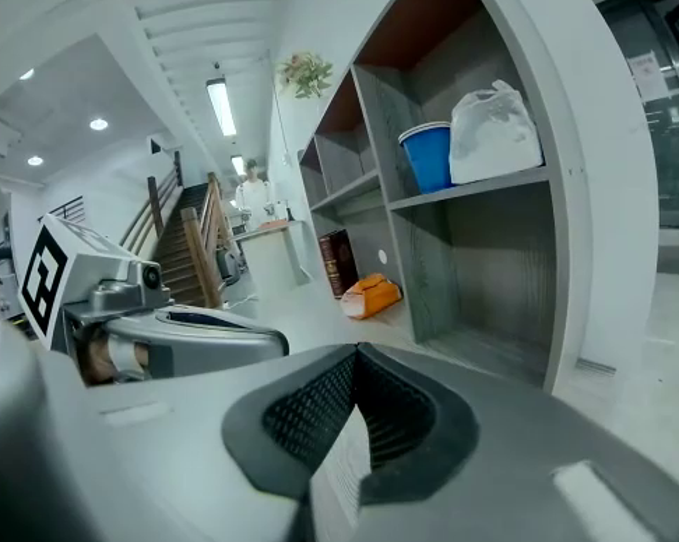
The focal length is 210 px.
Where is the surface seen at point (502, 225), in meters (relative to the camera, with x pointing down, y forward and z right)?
(-0.069, 0.281, 0.264)

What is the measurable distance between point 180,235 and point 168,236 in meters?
0.22

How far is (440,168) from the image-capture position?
22.3cm

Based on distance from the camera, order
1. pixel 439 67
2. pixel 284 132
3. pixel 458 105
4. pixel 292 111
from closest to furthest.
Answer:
pixel 458 105, pixel 439 67, pixel 292 111, pixel 284 132

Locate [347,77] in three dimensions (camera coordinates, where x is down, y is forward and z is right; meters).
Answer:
(-0.384, 0.320, 0.007)

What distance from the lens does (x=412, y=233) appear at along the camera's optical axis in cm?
36.4

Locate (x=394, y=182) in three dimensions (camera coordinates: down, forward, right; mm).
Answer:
(-154, 337, 95)

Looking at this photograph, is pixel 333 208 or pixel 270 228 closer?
pixel 333 208

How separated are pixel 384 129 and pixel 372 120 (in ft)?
0.09

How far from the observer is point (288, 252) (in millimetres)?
1499

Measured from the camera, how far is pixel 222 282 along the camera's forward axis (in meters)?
3.20

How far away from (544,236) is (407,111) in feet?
1.08

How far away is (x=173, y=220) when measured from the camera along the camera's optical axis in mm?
3310

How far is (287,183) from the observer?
1756mm

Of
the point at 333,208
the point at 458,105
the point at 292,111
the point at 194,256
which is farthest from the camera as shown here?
the point at 194,256

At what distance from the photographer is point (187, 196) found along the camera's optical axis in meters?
3.75

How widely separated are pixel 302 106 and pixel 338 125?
2.460 ft

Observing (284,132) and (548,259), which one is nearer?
(548,259)

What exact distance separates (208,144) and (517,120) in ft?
14.53

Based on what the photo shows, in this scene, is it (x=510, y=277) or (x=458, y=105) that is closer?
(x=458, y=105)

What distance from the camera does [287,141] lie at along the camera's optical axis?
63.68 inches

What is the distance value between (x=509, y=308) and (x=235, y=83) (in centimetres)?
319.2

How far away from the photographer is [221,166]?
414.6 centimetres
